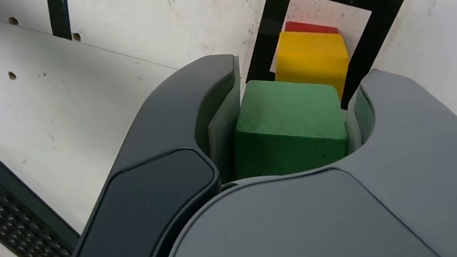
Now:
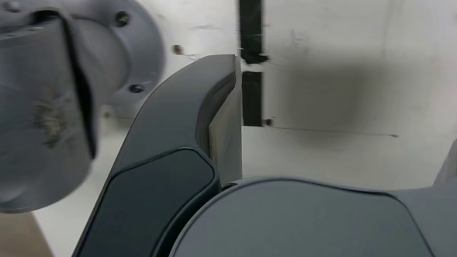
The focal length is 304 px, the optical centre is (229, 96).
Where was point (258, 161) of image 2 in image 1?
[73, 75]
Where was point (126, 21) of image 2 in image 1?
out of view
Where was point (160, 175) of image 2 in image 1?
on the gripper
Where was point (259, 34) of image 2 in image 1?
out of view
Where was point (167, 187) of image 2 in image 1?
on the gripper
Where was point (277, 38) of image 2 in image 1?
out of view
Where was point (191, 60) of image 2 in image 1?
out of view
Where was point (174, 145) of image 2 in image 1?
on the gripper
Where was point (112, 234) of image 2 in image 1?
on the gripper
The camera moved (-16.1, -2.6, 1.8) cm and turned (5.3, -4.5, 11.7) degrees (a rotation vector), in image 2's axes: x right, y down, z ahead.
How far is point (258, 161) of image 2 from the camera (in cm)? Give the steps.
In image 1: (73, 75)
Lens distortion: small
Without the rotation = (73, 75) rotated by (-5.3, 4.5, -11.7) degrees = (103, 132)
Disparity in x = 103 - 258 = -155 px
Pixels from centre = 103 - 229 = -126 px
Depth = (focal length · move right - pixels from centre · move ahead) / disparity = (304 · (-16.1) - (-126) · 1.8) / (-155) = (-4894.4 - (-226.8)) / (-155) = -4667.6 / (-155) = 30.1 cm
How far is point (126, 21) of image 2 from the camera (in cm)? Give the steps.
In image 1: out of view, so can't triangulate
Depth ≈ 23.3 cm
